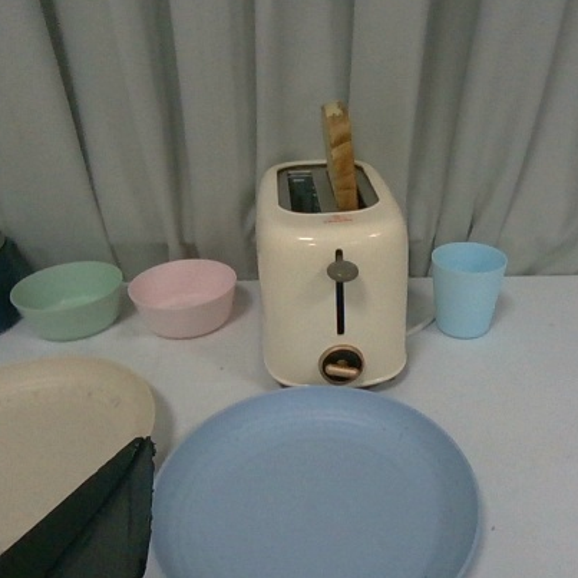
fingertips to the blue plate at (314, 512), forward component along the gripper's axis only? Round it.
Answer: 20 cm.
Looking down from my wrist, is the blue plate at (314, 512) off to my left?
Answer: Yes.
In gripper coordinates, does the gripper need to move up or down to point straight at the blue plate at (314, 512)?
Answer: Down.
